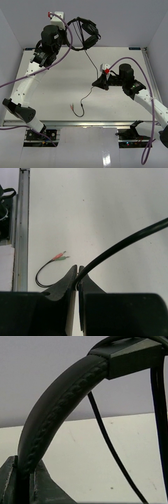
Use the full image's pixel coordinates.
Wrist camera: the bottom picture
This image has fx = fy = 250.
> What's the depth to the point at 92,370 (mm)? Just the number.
112
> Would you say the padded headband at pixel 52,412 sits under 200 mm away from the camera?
yes
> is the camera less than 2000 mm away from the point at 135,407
yes
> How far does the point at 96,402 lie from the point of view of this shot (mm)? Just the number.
705
